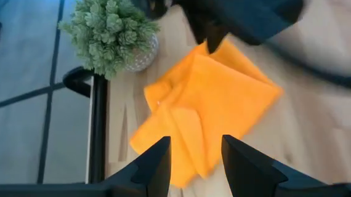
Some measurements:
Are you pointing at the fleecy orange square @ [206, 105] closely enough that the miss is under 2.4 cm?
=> No
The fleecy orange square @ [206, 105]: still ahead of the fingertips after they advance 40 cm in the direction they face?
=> No
